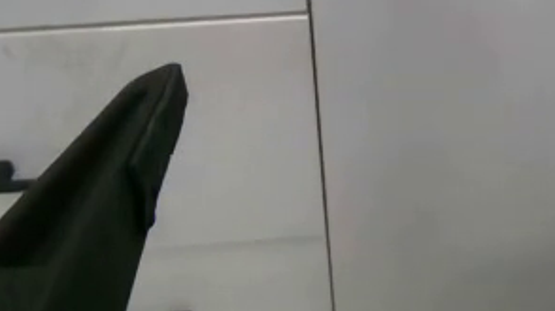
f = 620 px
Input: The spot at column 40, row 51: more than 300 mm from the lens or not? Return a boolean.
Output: true
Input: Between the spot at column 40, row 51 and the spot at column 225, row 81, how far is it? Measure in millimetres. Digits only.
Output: 113
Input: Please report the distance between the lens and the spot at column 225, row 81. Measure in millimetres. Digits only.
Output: 422
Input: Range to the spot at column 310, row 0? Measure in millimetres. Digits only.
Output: 379
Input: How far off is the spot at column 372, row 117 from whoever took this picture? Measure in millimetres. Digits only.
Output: 444
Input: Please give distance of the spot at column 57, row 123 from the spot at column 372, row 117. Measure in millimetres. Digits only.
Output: 216
